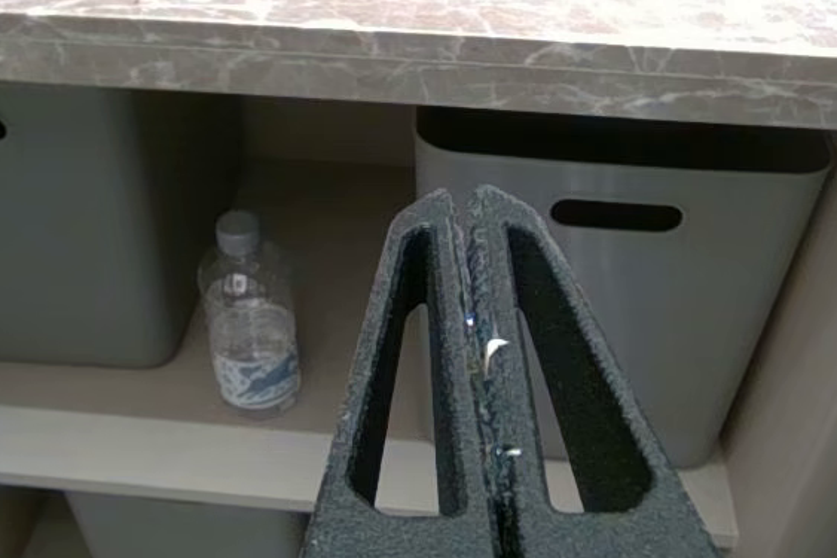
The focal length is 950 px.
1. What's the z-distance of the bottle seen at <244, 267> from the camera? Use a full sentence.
The camera is separated from the bottle seen at <244, 267> by 0.703 metres.
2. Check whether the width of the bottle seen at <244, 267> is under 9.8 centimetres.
Yes
